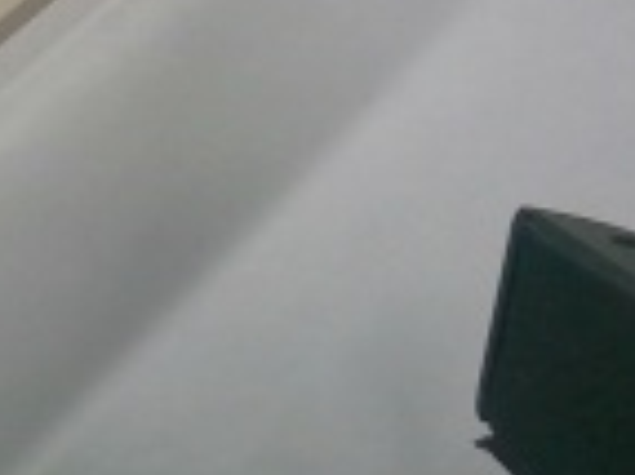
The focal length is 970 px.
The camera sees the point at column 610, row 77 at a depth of 17.2 centimeters.
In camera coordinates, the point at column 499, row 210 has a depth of 15.4 centimeters.
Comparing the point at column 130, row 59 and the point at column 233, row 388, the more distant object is the point at column 130, row 59.
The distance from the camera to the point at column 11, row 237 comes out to 14.1 centimeters.
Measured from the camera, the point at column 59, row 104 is 15.7 centimeters away.
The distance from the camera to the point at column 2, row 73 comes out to 16.0 centimeters.
